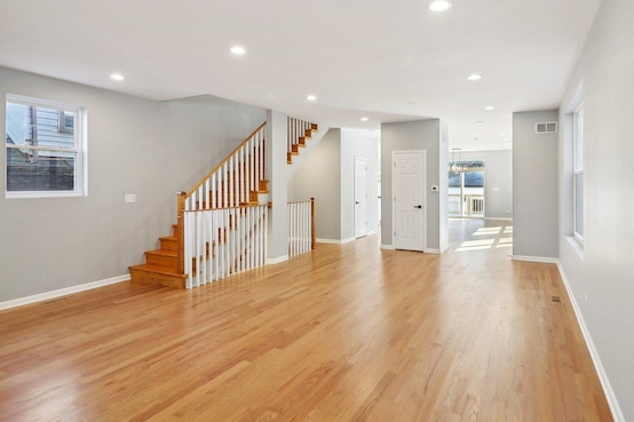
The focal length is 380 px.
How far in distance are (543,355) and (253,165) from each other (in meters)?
5.13

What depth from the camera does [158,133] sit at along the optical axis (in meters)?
6.11

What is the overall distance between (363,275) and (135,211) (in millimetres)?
3599

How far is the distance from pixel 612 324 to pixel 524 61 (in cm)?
283

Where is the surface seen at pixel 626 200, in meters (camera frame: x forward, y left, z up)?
(2.05, -1.73, 0.06)

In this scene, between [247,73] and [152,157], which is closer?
[247,73]

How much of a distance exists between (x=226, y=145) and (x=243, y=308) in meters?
4.15

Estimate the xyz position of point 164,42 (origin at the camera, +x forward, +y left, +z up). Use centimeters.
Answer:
(354, 142, 157)

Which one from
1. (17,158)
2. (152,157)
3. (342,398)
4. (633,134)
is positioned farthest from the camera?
(152,157)

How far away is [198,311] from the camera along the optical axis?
4.24m

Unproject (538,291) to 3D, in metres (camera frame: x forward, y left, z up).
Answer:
(4.79, -2.85, -1.03)

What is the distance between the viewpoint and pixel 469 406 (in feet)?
7.59

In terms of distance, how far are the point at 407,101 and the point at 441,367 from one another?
4.20 meters

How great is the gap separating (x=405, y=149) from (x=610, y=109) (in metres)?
5.43

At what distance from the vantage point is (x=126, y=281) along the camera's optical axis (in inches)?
223

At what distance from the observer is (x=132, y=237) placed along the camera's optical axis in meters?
5.80

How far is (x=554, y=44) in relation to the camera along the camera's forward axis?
3.43m

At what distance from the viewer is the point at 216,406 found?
2389 mm

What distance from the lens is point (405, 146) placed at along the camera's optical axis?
7773 millimetres

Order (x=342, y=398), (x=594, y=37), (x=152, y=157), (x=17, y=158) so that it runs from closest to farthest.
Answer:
(x=342, y=398)
(x=594, y=37)
(x=17, y=158)
(x=152, y=157)

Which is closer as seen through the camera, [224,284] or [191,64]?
[191,64]

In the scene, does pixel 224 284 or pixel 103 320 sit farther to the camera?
pixel 224 284

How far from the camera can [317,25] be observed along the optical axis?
312 cm
